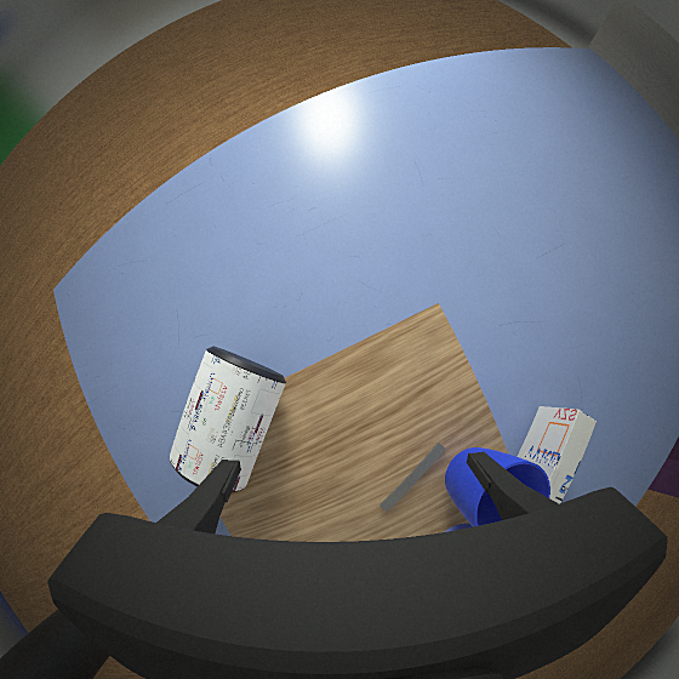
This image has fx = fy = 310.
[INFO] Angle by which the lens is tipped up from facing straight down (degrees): 8
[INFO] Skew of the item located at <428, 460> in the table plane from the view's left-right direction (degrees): 48
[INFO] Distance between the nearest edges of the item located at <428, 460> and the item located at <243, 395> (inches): 5.0
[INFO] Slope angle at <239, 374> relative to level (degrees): 15
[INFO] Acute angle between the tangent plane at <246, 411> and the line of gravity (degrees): 51
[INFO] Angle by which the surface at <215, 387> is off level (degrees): 8
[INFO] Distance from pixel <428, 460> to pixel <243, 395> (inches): 7.1
